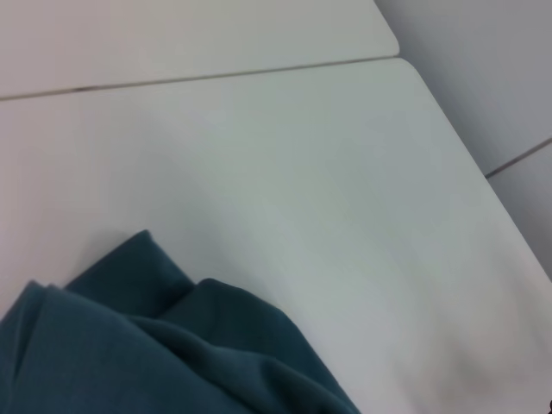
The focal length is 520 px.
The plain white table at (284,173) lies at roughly 0.470 metres from the camera.
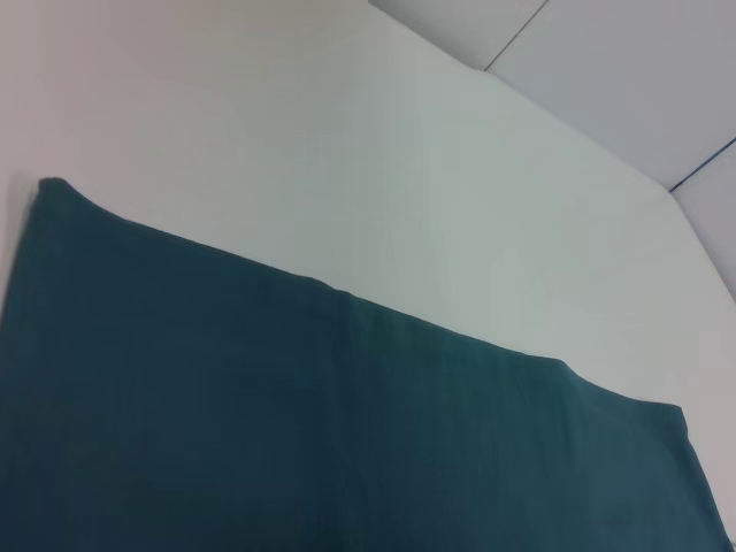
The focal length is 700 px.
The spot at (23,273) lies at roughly 0.312 metres from the camera.
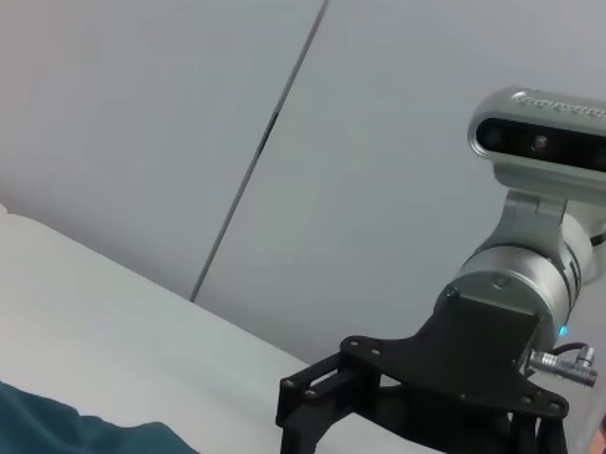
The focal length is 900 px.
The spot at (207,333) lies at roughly 0.798 metres from the camera.
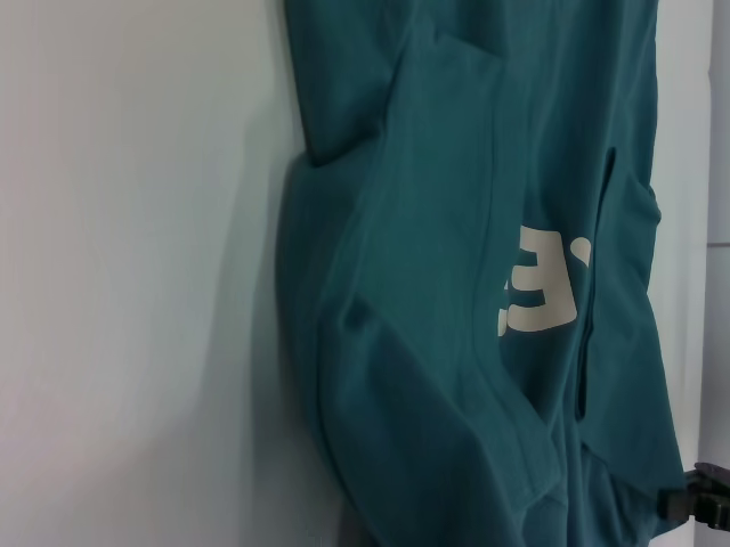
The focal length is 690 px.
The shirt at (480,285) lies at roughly 0.268 metres from the camera.
